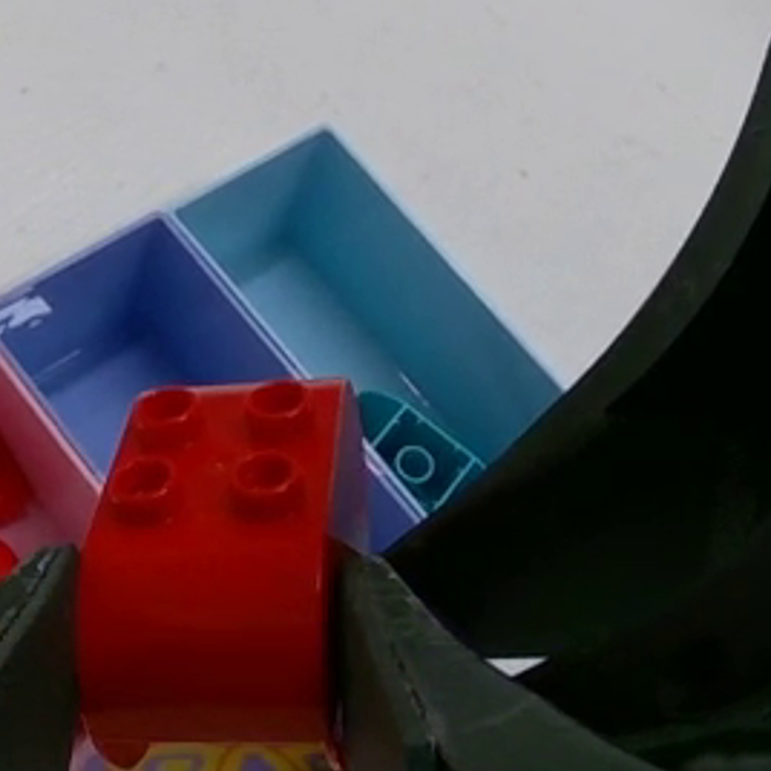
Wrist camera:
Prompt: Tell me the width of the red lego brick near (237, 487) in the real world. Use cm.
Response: Approx. 3 cm.

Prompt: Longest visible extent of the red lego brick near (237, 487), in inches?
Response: Approx. 2 in.

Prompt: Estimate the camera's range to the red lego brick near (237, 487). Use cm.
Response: Approx. 14 cm.

